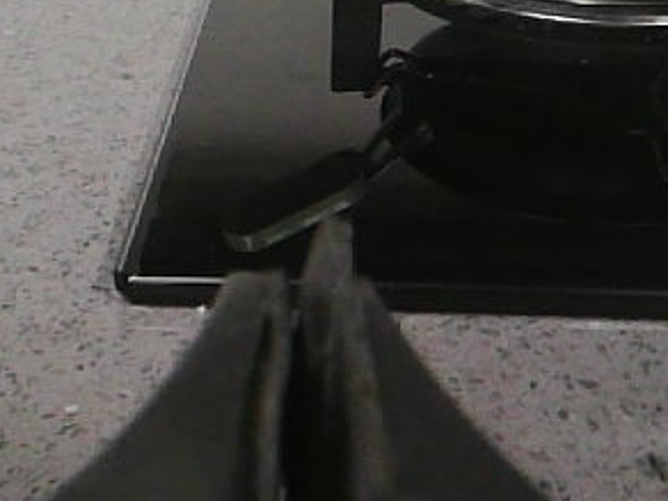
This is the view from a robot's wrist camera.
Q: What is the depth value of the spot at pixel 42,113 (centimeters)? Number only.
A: 33.1
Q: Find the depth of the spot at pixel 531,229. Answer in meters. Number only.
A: 0.274
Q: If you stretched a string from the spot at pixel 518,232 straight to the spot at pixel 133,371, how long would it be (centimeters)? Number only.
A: 9.8
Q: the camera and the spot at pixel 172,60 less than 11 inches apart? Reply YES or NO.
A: NO
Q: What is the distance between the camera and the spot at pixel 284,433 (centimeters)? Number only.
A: 10.4
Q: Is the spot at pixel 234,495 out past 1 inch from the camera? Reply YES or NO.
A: YES
